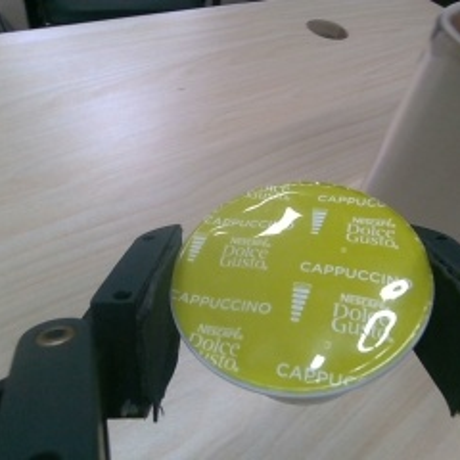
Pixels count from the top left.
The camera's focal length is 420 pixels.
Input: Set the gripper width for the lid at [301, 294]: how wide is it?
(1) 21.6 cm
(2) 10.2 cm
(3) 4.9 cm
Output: (3)
